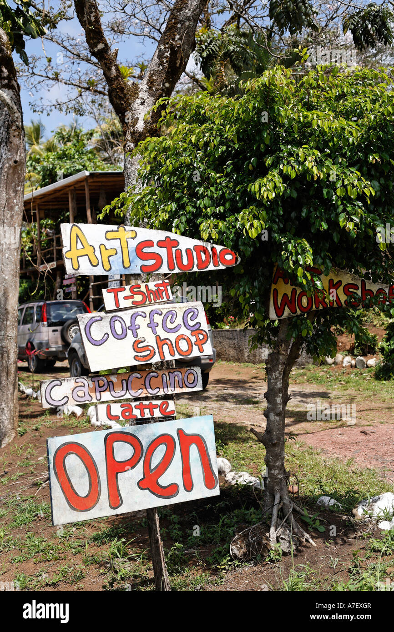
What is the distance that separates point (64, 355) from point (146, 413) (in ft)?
35.5

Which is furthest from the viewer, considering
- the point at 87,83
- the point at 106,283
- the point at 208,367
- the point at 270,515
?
the point at 106,283

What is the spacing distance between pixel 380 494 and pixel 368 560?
1.30 metres

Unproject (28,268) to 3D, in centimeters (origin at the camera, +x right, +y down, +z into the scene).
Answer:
(-718, -202, 2170)

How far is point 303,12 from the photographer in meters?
10.5

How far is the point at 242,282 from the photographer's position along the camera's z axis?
401cm

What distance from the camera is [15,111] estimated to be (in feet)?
23.8

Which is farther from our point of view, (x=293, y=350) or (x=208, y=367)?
(x=208, y=367)

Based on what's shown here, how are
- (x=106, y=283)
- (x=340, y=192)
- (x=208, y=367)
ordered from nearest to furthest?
1. (x=340, y=192)
2. (x=208, y=367)
3. (x=106, y=283)

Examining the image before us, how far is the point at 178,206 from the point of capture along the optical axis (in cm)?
411

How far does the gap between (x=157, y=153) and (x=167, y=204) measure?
0.50m

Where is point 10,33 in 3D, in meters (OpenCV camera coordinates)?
(-2.86, -4.34, 7.82)

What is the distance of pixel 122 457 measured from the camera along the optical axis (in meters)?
3.37

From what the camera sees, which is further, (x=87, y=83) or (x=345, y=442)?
(x=87, y=83)

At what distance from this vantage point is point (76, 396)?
3322 millimetres

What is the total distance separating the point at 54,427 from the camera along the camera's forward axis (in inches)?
320

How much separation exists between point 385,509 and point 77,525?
293 cm

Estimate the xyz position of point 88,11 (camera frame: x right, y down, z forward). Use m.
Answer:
(-1.36, -3.82, 6.39)

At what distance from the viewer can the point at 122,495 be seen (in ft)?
10.9

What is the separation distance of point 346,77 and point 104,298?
8.75 feet

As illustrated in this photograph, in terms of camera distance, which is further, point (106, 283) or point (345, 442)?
point (106, 283)

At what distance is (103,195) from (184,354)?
13653 millimetres

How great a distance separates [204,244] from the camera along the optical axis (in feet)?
12.3
